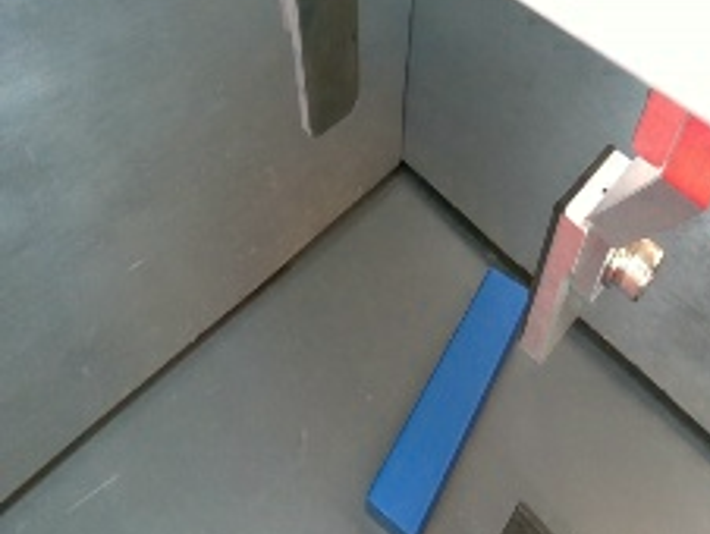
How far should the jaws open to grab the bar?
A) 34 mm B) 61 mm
A
